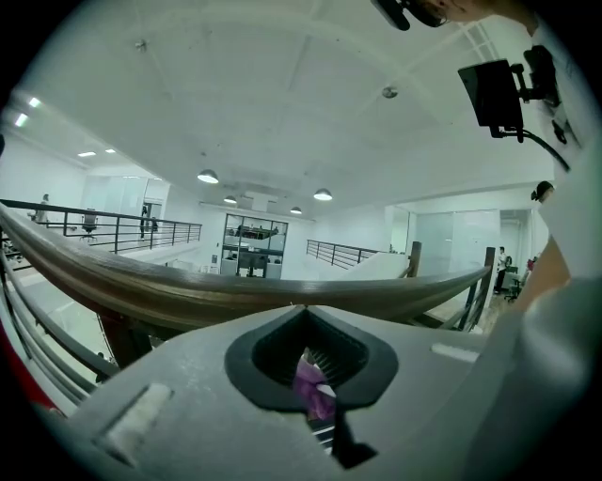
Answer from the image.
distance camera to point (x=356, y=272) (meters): 1.99
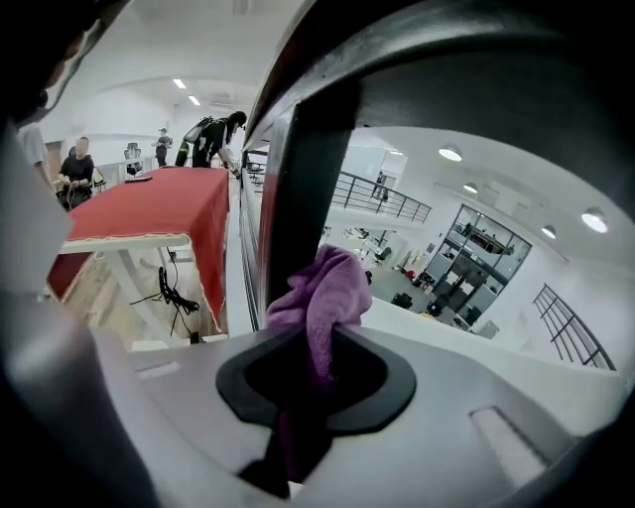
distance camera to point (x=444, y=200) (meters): 5.37
